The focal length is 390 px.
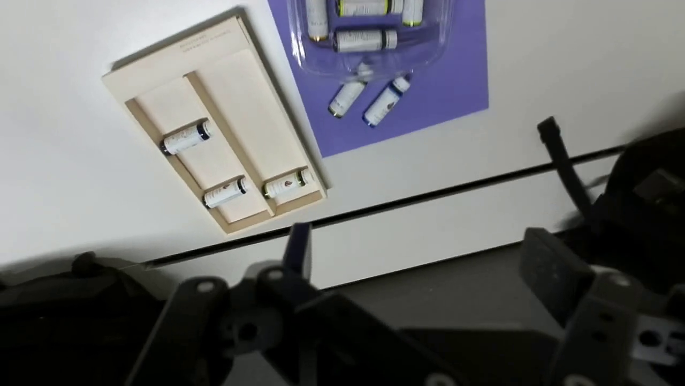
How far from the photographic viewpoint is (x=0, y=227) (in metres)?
0.592

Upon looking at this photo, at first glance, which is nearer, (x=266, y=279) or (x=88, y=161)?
(x=266, y=279)

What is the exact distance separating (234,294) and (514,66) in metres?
0.546

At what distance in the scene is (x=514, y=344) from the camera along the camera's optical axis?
0.300 feet

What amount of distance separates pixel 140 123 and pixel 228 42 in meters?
0.163

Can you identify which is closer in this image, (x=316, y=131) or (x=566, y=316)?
(x=566, y=316)

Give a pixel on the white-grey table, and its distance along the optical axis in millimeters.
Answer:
(59, 140), 525 millimeters

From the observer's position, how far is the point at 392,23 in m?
0.484

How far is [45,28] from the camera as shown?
1.468 feet

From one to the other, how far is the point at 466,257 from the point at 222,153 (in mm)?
499

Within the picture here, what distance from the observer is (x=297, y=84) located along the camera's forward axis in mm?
519

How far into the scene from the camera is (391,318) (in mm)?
732

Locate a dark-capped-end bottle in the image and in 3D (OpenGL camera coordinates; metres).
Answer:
[184,139], at (-0.214, 0.075, -0.526)

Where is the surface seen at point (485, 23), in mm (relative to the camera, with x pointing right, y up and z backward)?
(180, 219, -503)

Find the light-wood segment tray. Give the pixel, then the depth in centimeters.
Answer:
(155, 72), 47.0 centimeters

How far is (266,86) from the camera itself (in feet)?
1.687

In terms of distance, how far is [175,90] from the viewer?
50.6 cm

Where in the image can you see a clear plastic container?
(428, 61)

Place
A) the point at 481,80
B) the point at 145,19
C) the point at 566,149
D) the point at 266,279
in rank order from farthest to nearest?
the point at 566,149, the point at 481,80, the point at 145,19, the point at 266,279

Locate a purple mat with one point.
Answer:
(455,91)

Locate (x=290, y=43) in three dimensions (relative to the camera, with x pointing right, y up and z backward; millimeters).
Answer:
(-67, 188, -487)

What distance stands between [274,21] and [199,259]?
416mm
